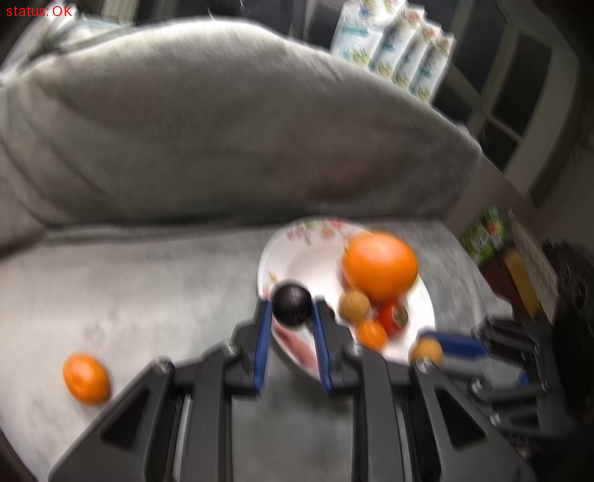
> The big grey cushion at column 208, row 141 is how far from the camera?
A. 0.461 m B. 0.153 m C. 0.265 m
B
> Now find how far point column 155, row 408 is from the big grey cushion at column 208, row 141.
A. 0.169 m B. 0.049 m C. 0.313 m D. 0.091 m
A
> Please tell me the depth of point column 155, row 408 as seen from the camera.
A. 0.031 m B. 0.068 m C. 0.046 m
C
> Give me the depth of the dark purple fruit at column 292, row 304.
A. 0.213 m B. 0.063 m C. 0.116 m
C
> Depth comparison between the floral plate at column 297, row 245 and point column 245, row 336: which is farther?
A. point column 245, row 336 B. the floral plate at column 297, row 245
B
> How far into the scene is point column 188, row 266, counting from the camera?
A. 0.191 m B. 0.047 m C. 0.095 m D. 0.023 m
A
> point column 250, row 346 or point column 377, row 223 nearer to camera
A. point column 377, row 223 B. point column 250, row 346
B
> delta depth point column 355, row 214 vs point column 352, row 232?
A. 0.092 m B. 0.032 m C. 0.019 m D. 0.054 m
D
